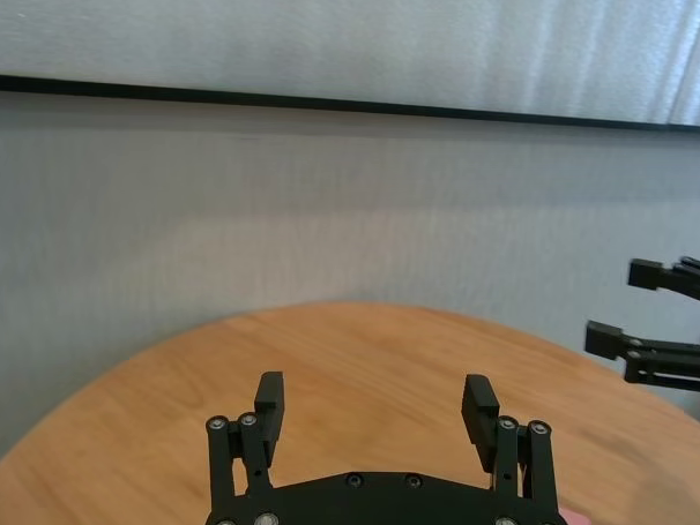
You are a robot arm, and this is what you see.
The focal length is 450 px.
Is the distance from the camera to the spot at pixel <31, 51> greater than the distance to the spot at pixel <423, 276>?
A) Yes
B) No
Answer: B
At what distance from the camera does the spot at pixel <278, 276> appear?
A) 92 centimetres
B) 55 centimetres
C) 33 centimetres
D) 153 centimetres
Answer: B
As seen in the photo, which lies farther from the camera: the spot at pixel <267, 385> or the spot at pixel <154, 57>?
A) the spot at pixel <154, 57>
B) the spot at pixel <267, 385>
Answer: A
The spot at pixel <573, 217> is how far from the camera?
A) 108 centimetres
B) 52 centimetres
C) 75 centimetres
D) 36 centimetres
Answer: C
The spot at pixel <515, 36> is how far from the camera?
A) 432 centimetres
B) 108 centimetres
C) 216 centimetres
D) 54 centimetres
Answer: D
